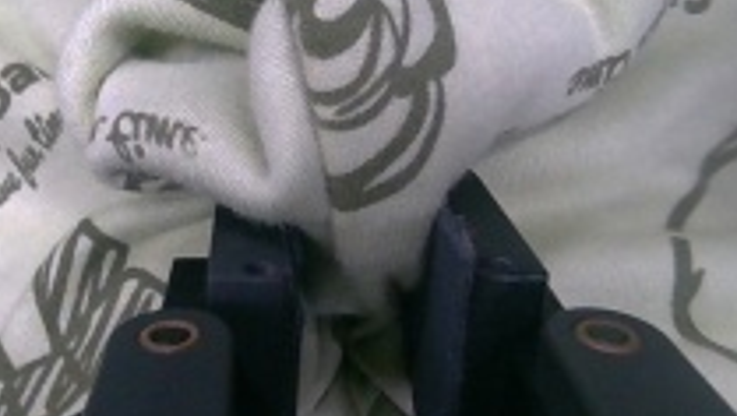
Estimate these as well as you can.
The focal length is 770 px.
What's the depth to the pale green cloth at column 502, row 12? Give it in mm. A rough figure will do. 89
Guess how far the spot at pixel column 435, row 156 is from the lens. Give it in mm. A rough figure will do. 88
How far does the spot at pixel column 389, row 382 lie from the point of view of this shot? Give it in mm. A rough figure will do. 101
